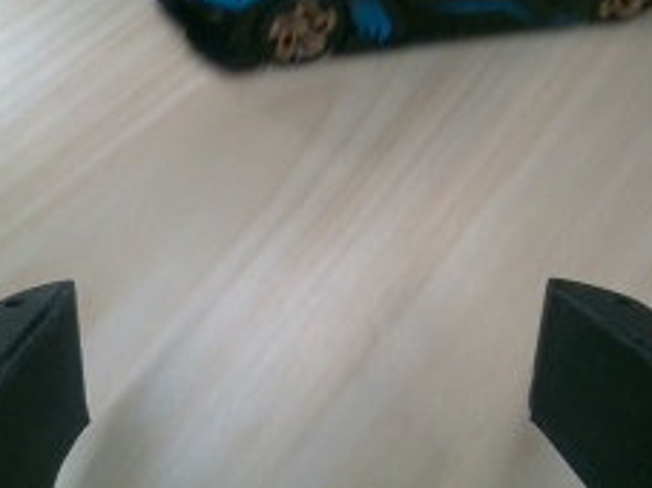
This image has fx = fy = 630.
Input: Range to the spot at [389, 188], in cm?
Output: approximately 15.2cm
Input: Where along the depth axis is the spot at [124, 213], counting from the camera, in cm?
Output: approximately 13.9cm
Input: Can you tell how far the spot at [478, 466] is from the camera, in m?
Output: approximately 0.121m
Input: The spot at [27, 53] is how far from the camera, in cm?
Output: approximately 16.0cm
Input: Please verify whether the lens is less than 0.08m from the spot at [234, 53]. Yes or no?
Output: no
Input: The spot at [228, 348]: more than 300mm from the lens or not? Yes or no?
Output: no
